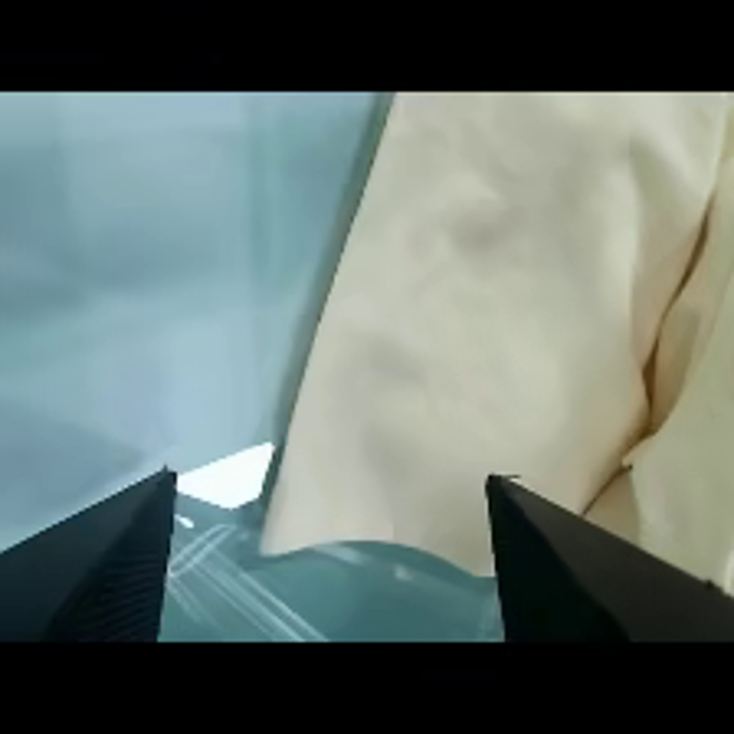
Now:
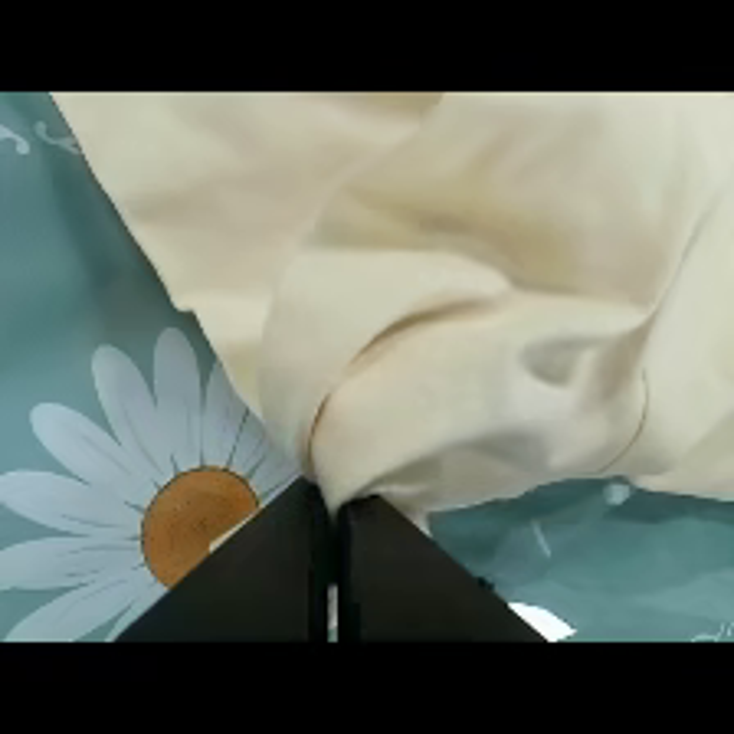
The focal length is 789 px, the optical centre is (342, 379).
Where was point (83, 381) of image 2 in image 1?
out of view
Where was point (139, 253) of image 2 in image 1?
out of view
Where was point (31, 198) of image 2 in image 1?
out of view
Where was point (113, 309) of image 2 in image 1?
out of view
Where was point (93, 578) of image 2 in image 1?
out of view
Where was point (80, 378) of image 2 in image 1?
out of view
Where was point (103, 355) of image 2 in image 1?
out of view
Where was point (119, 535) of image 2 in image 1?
out of view
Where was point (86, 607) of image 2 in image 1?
out of view
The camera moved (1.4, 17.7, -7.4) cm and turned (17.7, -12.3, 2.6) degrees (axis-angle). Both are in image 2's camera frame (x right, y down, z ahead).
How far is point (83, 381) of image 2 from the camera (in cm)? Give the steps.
Match in image 1: out of view, so can't triangulate
Depth by eye ≈ 21.0 cm
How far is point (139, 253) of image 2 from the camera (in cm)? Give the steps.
Match in image 1: out of view, so can't triangulate
Depth by eye ≈ 21.4 cm
